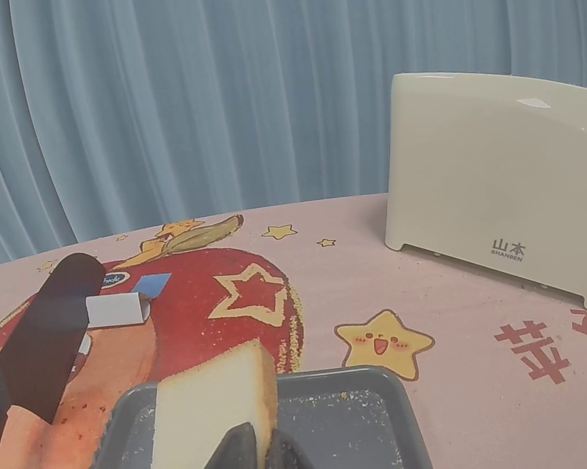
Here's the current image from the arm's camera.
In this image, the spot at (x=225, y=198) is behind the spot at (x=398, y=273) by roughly 28 in.
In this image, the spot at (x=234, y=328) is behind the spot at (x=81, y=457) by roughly 4 in.
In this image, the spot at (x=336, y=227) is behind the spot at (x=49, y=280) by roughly 7 in.
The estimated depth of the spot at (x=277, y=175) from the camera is 36 in.
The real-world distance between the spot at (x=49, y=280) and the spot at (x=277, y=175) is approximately 32 in.
